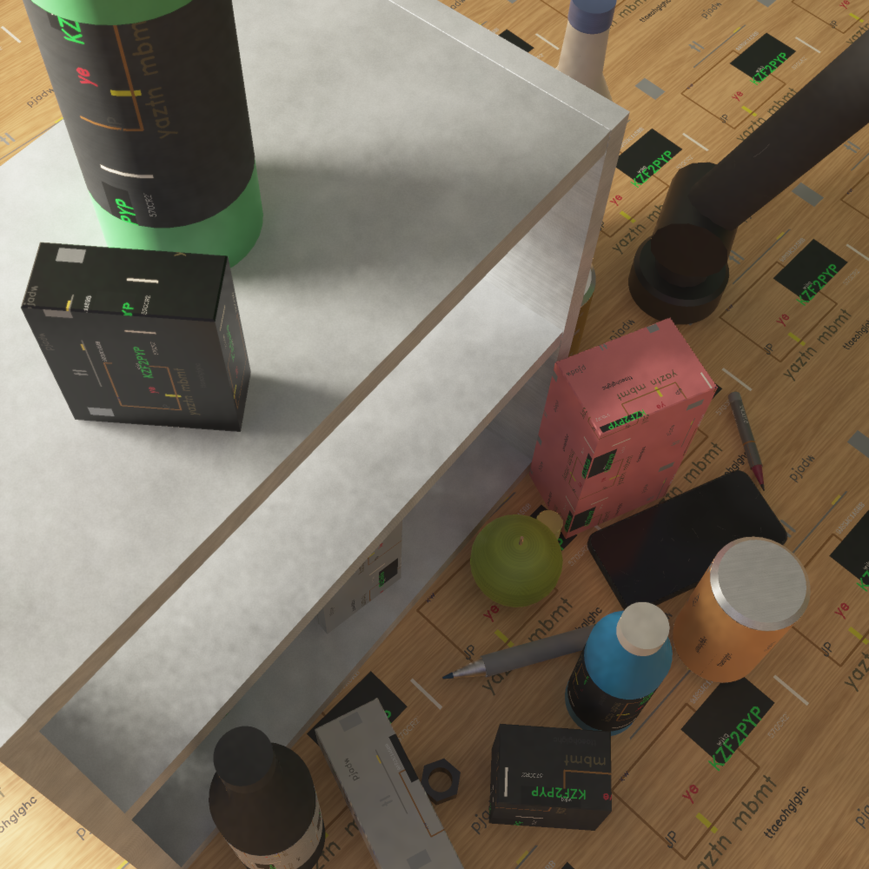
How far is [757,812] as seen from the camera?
0.794 m

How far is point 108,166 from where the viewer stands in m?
0.464

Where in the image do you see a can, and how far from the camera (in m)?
(740, 608), 0.737 m

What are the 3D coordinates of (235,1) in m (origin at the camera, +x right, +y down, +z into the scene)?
(-0.109, -0.236, 0.621)

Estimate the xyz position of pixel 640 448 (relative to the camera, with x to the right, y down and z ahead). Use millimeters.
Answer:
(144, 10, 797)

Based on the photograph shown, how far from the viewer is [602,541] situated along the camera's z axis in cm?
88.1

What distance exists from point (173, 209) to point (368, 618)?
42.4 cm

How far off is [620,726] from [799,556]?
0.695ft

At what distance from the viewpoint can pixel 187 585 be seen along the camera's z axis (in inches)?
25.60

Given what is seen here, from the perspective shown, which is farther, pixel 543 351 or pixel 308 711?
pixel 308 711

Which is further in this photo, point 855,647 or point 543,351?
point 855,647

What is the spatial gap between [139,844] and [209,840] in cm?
13.8

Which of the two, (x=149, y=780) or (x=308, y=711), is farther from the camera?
(x=308, y=711)

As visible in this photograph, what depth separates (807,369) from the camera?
0.975 metres

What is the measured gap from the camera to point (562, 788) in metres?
0.729

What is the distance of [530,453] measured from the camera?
89.6cm

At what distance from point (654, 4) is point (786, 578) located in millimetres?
698

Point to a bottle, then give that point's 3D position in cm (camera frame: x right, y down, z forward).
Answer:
(620, 668), at (11.6, 14.6, 71.1)

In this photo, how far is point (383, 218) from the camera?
0.552 metres
